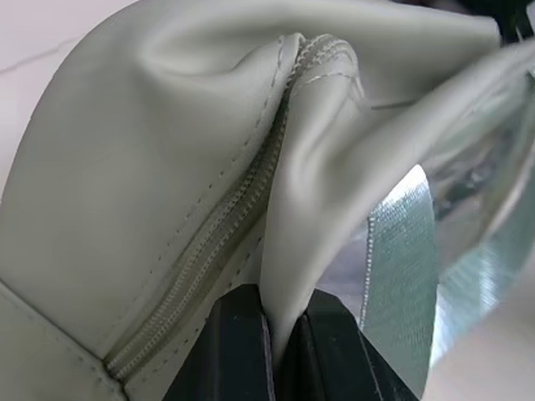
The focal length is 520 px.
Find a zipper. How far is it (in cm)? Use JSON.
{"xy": [243, 205], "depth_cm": 9.5}
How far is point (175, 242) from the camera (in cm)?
10.0
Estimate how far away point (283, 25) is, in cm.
10.6
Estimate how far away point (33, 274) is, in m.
0.118
